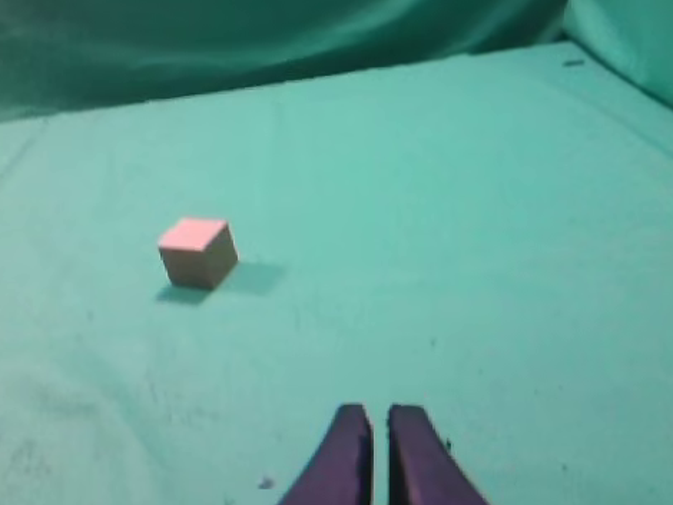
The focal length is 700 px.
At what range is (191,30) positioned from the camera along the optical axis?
0.71 m

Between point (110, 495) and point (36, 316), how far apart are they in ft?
0.53

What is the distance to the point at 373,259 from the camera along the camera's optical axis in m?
0.42

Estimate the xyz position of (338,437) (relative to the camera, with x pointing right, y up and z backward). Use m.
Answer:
(0.000, -0.027, -0.101)

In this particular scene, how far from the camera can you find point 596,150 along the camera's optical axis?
1.612 feet

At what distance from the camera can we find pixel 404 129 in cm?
57.2

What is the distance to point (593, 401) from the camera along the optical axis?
0.988 feet

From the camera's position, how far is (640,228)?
404 mm

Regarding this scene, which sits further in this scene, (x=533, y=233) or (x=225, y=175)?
(x=225, y=175)

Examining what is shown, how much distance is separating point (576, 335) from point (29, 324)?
0.31 meters

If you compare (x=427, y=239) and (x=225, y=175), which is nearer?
(x=427, y=239)

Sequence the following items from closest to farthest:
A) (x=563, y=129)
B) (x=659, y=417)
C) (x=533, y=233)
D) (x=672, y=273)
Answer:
(x=659, y=417) < (x=672, y=273) < (x=533, y=233) < (x=563, y=129)

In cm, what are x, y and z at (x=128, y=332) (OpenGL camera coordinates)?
(-11.5, -4.4, -39.9)

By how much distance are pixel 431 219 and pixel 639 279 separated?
135 millimetres

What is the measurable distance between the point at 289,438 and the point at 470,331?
0.347 feet

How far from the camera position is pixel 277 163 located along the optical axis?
55.4 centimetres

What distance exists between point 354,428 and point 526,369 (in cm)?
23.8

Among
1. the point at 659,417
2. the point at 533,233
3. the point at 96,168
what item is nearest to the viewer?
the point at 659,417

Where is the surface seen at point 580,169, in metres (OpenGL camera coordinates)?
(0.167, 0.057, -0.472)

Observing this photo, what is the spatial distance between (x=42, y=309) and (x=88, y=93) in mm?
381

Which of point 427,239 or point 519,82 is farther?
point 519,82

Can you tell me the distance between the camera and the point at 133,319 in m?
0.41

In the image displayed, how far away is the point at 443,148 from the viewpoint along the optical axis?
0.53 metres
